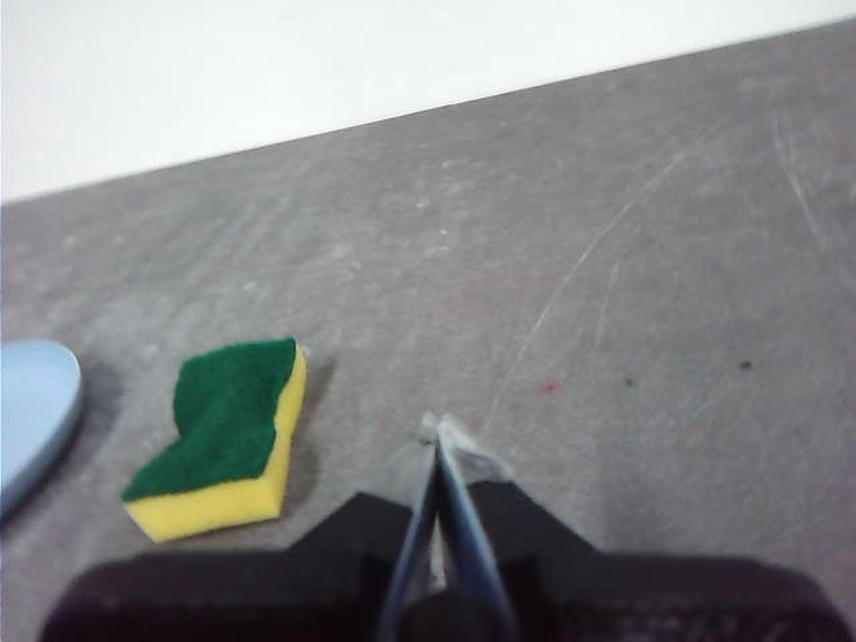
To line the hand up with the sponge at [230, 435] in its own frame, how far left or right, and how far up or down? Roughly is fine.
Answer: left: 96 millimeters, down: 80 millimeters
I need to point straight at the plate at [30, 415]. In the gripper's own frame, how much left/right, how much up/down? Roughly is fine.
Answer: left: 257 millimeters, down: 122 millimeters
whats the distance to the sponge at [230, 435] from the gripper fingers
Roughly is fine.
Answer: approximately 179 millimeters
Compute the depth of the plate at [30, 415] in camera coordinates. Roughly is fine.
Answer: approximately 381 millimeters
